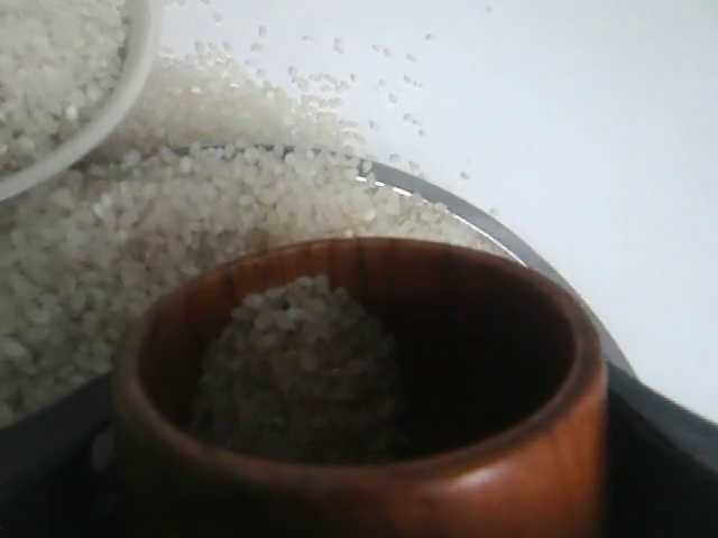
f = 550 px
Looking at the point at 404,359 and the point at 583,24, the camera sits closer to the point at 404,359.
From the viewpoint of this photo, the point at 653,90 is 0.305 meters away.
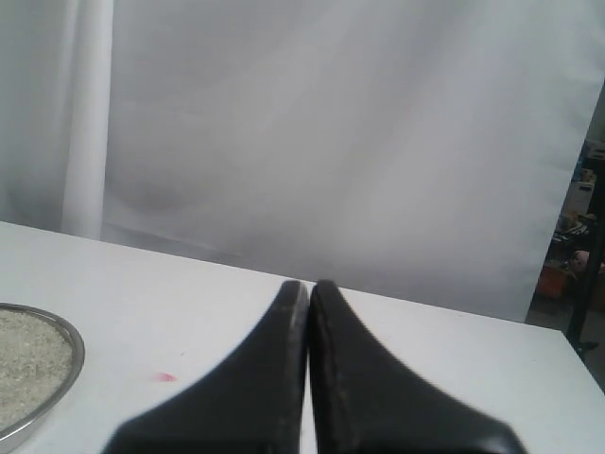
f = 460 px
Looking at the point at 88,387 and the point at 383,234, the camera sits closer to the point at 88,387.
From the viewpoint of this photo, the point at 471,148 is 0.756 meters away.
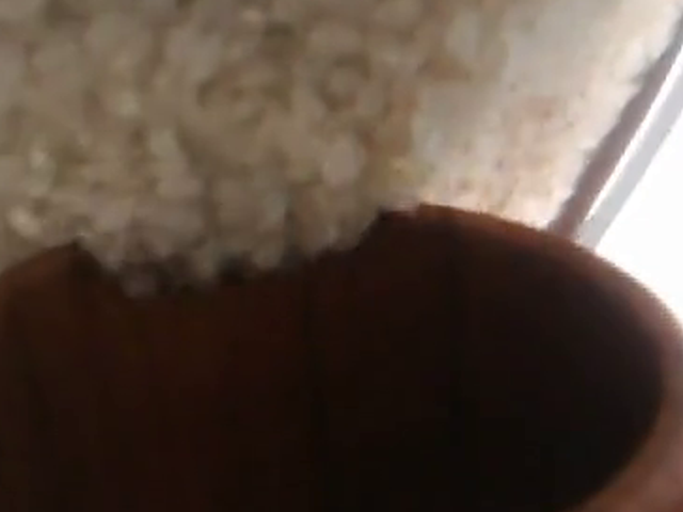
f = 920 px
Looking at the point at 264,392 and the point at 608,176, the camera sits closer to the point at 264,392.
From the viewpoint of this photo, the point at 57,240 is 0.103 meters away.
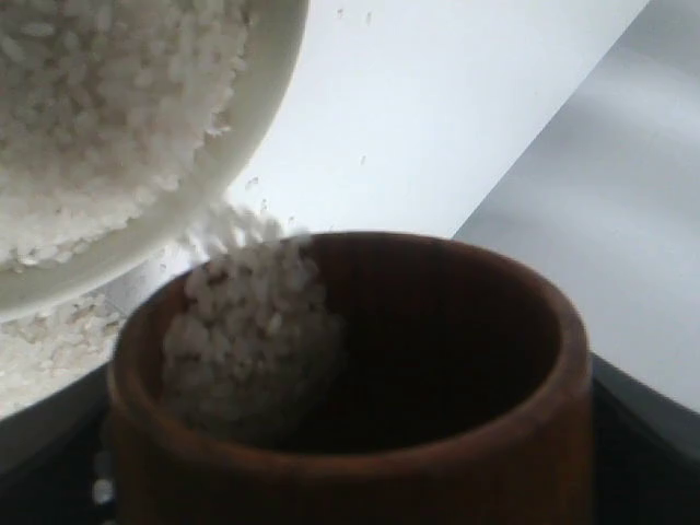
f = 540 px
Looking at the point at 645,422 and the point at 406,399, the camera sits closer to the point at 645,422.
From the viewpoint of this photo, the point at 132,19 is 0.112 meters away.
